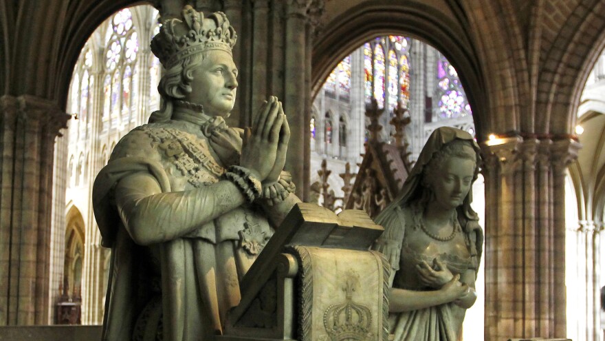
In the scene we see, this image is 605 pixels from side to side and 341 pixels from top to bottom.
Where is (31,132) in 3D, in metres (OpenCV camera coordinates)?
(-4.20, -0.59, 13.93)

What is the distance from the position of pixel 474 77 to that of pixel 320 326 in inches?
612

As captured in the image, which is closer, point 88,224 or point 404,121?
point 404,121

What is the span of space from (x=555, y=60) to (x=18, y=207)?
30.4 ft

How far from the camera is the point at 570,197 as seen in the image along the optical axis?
25.0 meters

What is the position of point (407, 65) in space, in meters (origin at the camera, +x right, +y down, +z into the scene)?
(3.79, -3.77, 32.41)

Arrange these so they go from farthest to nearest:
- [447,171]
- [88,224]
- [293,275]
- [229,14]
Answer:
[88,224] → [229,14] → [447,171] → [293,275]

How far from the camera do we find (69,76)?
15.7 m

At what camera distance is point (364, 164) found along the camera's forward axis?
15.3 meters

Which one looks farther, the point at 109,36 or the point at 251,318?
the point at 109,36

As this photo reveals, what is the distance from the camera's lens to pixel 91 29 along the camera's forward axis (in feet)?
53.5

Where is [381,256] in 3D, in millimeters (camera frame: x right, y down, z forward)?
(167, 182, 1904)

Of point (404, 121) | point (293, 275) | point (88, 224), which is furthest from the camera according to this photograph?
point (88, 224)

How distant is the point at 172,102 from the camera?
7.17 feet

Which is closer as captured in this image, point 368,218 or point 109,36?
point 368,218

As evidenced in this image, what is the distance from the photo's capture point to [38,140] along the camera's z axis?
14.0 m

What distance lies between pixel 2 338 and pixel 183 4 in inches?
177

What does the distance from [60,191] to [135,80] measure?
219 inches

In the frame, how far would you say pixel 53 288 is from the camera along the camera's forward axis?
977 inches

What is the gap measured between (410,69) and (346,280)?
31.0 m

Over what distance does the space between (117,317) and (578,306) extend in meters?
24.4

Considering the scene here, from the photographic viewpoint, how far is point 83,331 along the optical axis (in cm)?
689

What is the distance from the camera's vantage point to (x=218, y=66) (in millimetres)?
2113
